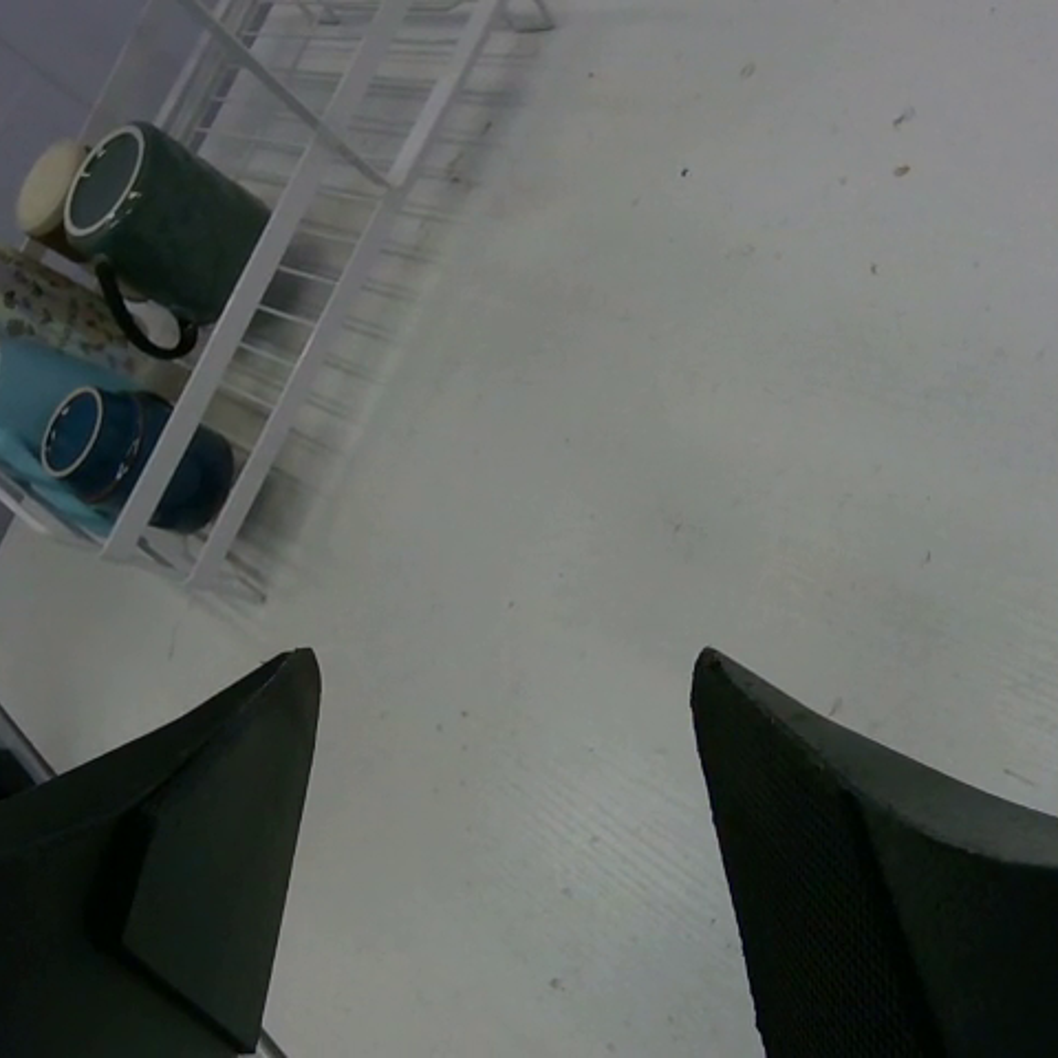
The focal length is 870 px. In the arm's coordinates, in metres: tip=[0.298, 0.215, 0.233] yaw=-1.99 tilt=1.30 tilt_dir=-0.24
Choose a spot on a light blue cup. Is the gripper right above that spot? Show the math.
Light blue cup: pixel (9, 384)
Going straight down, the gripper lands at: (820, 768)
Gap right in the image ≈ -0.355 m
Gap up in the image ≈ 0.205 m
Image right, in the arm's axes = (cos(yaw), sin(yaw)) = (cos(-1.99), sin(-1.99)) = (-0.407, -0.913)
Image up, in the arm's axes = (-sin(yaw), cos(yaw)) = (0.913, -0.407)
Move = gap right × image right + gap up × image up = -0.355 × (-0.407, -0.913) + 0.205 × (0.913, -0.407) = (0.332, 0.241) m
Goal = tip + move = (0.298, 0.215) + (0.332, 0.241) = (0.630, 0.456) m
Length of the move = √(0.332² + 0.241²) = 0.410 m
Lined up (within 0.02 m)? 0.410 ≥ 0.02, so no
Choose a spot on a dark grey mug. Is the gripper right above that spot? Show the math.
Dark grey mug: pixel (170, 230)
Going straight down, the gripper lands at: (820, 768)
Gap right in the image ≈ -0.287 m
Gap up in the image ≈ 0.298 m
Image right, in the arm's axes = (cos(yaw), sin(yaw)) = (cos(-1.99), sin(-1.99)) = (-0.407, -0.913)
Image up, in the arm's axes = (-sin(yaw), cos(yaw)) = (0.913, -0.407)
Move = gap right × image right + gap up × image up = -0.287 × (-0.407, -0.913) + 0.298 × (0.913, -0.407) = (0.389, 0.141) m
Goal = tip + move = (0.298, 0.215) + (0.389, 0.141) = (0.687, 0.356) m
Length of the move = √(0.389² + 0.141²) = 0.414 m
Lined up (within 0.02 m)? 0.414 ≥ 0.02, so no
